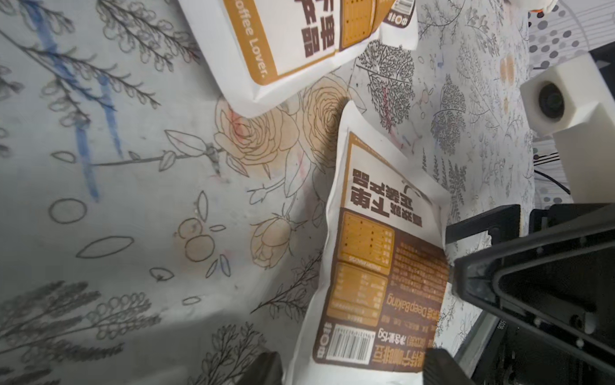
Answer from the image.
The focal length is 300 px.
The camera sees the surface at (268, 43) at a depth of 3.8 in.
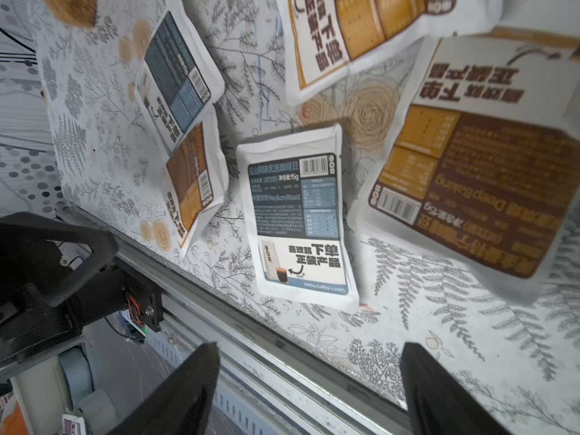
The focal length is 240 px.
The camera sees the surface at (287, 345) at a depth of 9.6 in.
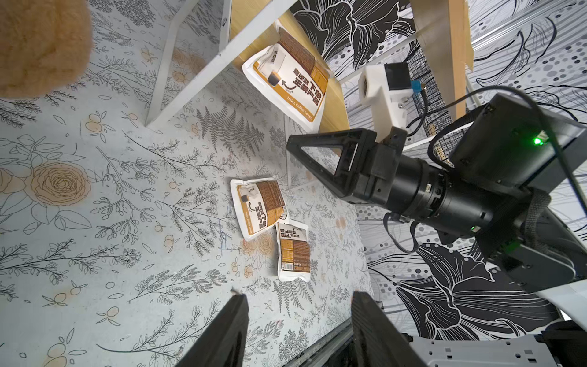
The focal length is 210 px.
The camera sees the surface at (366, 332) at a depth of 3.0 in.
